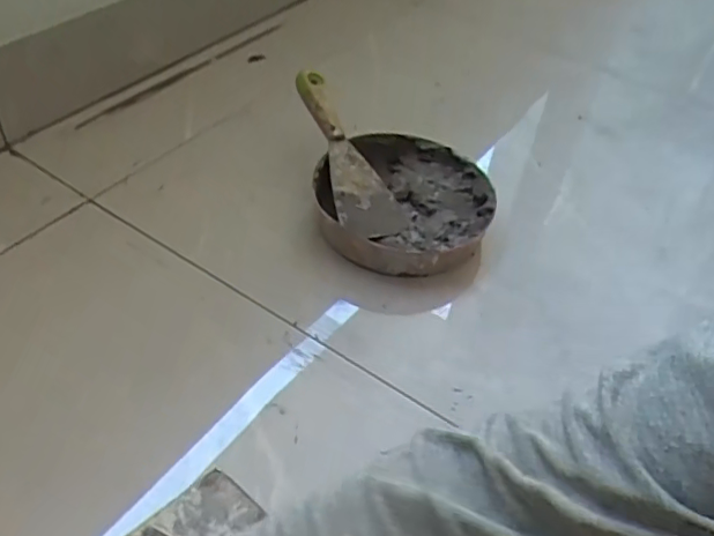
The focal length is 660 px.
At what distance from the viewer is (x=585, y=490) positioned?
213 millimetres

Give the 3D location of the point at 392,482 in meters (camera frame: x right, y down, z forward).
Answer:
(0.013, 0.079, 0.245)

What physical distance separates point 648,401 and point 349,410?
11.68 inches

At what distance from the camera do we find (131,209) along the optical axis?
2.042 feet

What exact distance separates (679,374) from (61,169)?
0.62m

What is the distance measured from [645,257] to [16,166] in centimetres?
62.4

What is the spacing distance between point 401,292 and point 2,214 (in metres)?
0.38

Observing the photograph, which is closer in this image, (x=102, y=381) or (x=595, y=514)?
(x=595, y=514)

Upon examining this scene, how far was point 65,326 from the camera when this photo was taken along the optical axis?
0.52 metres

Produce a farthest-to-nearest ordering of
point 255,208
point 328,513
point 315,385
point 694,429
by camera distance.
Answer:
1. point 255,208
2. point 315,385
3. point 328,513
4. point 694,429

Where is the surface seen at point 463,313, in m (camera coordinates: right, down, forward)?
(0.091, 0.039, 0.564)

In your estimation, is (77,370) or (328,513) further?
(77,370)

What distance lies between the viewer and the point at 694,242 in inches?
25.37

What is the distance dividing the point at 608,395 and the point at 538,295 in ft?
1.22

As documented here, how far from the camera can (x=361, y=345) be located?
530mm

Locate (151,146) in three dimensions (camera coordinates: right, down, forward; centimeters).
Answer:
(-21.7, -12.9, 70.2)

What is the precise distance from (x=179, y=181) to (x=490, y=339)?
1.099 feet

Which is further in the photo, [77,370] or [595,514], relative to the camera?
[77,370]

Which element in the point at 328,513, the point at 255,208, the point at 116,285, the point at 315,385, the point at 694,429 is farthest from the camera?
the point at 255,208

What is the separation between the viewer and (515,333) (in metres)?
0.56

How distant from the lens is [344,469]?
45.1cm

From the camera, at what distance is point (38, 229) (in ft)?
1.96

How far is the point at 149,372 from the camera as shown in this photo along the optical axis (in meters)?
0.51
